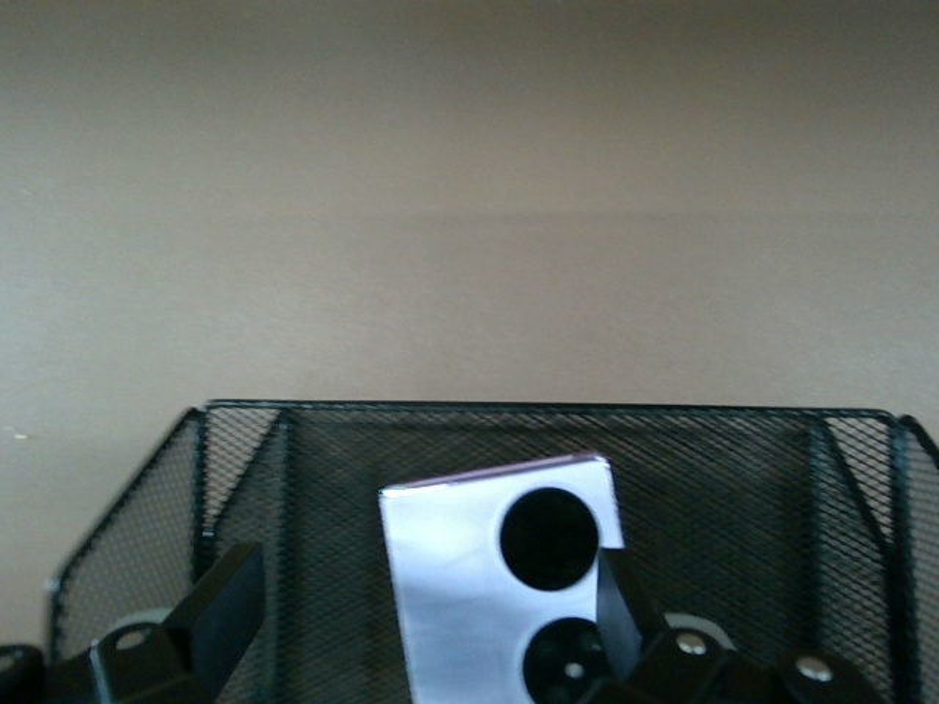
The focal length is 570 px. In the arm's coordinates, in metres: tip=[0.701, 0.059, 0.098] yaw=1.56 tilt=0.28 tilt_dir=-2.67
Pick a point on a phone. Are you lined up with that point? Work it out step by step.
Phone: pixel (493, 546)
Spot straight below the gripper: (445, 548)
Offset right in the picture ≈ 0.016 m
Offset up in the picture ≈ 0.000 m
Picture right, in the arm's axes = (cos(yaw), sin(yaw)) = (cos(1.56), sin(1.56)) = (0.011, 1.000)
Picture up, in the arm's axes = (-sin(yaw), cos(yaw)) = (-1.000, 0.011)
Move = offset right × picture right + offset up × picture up = 0.016 × (0.011, 1.000) + 0.000 × (-1.000, 0.011) = (0.000, 0.016) m
Goal = tip + move = (0.701, 0.059) + (0.000, 0.016) = (0.701, 0.075) m
Distance to move = √(0.000² + 0.016²) = 0.016 m
Lined up (within 0.02 m)? 0.016 < 0.02, so yes
